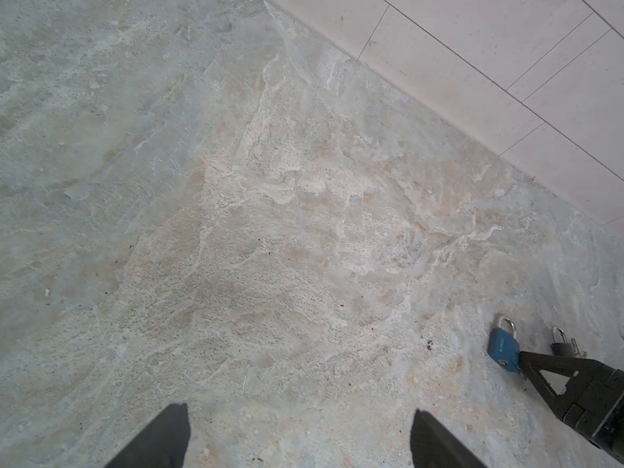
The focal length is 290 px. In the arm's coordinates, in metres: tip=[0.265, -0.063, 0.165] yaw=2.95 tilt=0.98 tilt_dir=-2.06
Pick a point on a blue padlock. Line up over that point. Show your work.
Blue padlock: at (504, 346)
Where the gripper would land: (212, 412)
Gap right in the image ~ 0.335 m
Gap up in the image ~ 0.059 m
Image right, in the arm's axes = (cos(yaw), sin(yaw)) = (cos(2.95), sin(2.95)) = (-0.982, 0.190)
Image up, in the arm's axes = (-sin(yaw), cos(yaw)) = (-0.190, -0.982)
Move = gap right * image right + gap up * image up = 0.335 * (-0.982, 0.190) + 0.059 * (-0.190, -0.982) = (-0.340, 0.006) m
Target = tip + move = (0.265, -0.063) + (-0.340, 0.006) = (-0.075, -0.057) m
Length of the move = sqrt((-0.340)**2 + 0.006**2) = 0.340 m
Lined up before moving (within 0.02 m)? 0.340 >= 0.02, so no
